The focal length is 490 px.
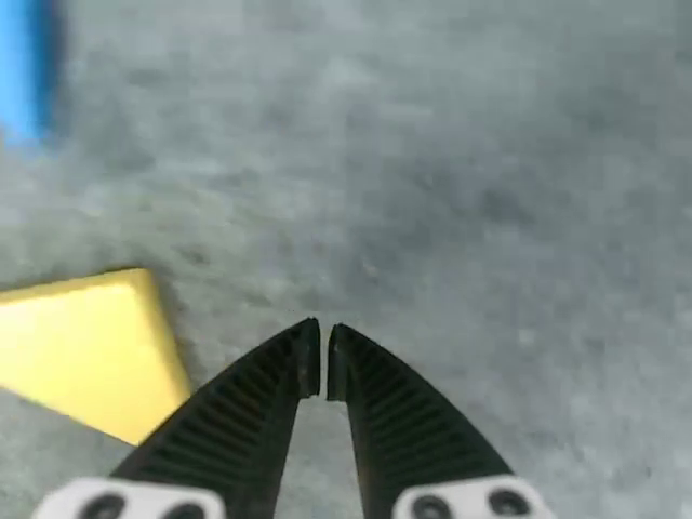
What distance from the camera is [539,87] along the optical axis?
0.110 m

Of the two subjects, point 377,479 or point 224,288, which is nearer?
point 377,479

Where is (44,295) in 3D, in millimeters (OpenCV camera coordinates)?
(-80, 9, 126)

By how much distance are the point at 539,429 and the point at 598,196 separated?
76 mm

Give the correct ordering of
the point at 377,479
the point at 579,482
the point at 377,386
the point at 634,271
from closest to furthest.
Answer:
the point at 377,479, the point at 377,386, the point at 634,271, the point at 579,482

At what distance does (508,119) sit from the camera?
113 mm

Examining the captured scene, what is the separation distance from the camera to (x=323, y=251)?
0.128 meters

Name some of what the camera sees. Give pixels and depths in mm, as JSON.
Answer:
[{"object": "yellow triangle", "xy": [93, 351], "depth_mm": 132}]

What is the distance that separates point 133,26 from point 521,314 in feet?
0.388

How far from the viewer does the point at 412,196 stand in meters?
0.121

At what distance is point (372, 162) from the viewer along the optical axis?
118 millimetres

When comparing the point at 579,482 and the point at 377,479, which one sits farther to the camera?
the point at 579,482

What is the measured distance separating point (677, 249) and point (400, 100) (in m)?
0.082

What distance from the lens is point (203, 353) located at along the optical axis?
0.465 feet

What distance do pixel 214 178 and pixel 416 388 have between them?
69mm

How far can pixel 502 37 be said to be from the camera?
4.15 inches

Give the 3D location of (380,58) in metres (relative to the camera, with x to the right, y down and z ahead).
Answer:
(0.005, -0.044, 0.107)

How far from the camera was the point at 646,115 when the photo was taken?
0.369 ft
